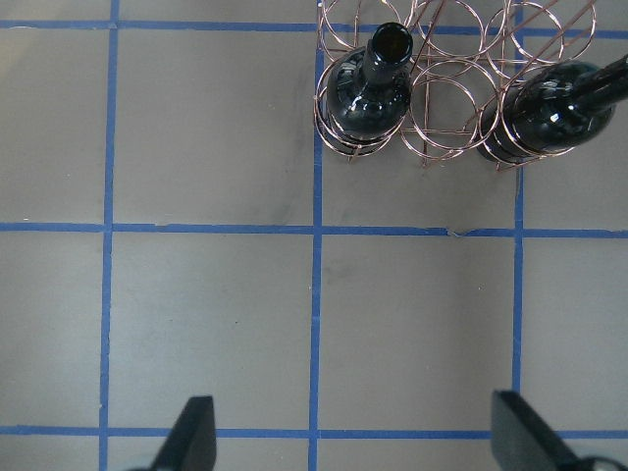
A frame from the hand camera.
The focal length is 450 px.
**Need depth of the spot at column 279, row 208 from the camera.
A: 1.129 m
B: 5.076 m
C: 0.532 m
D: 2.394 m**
C

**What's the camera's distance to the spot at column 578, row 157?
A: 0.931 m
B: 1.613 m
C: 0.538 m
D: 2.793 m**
C

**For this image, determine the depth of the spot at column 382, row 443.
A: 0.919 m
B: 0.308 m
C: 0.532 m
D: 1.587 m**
C

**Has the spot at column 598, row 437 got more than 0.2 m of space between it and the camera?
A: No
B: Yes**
B

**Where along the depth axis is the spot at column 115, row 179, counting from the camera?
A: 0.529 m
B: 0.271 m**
A

